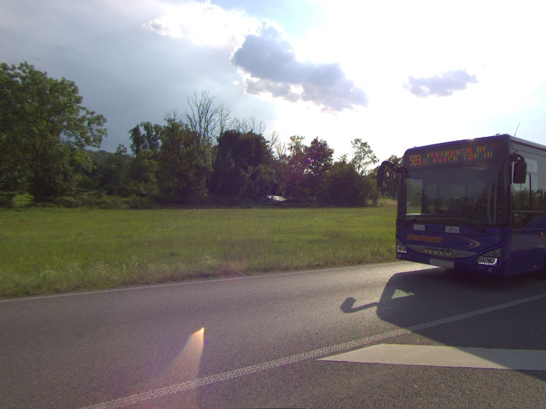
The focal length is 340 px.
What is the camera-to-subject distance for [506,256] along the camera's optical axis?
6.92m

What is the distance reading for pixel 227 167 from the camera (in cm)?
4977

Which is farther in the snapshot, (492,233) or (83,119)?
(83,119)

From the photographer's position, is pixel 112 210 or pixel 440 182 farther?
pixel 112 210

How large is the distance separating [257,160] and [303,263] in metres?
52.2

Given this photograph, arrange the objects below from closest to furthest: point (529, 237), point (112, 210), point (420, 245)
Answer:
1. point (529, 237)
2. point (420, 245)
3. point (112, 210)

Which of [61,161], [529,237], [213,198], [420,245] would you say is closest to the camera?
[529,237]

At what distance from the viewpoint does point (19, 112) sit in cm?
3377

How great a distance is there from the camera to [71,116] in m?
31.9

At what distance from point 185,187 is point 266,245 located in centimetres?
3517

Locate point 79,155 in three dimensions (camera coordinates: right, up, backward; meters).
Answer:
(-21.64, 5.29, -38.07)

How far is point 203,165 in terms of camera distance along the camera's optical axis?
1848 inches

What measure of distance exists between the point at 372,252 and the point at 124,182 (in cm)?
4082

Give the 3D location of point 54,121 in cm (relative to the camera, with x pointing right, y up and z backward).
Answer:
(-2208, 804, -3440)

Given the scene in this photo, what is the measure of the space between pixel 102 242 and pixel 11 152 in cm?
2875

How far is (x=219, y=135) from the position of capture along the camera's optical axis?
5822 centimetres

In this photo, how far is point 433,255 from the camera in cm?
819

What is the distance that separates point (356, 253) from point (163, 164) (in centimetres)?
5180

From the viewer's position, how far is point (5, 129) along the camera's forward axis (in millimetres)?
29632

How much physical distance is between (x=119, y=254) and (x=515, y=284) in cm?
984

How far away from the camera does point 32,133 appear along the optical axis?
3413cm

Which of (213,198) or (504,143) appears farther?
(213,198)

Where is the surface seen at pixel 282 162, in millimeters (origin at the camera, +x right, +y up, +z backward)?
(1783, 7641, -63025)
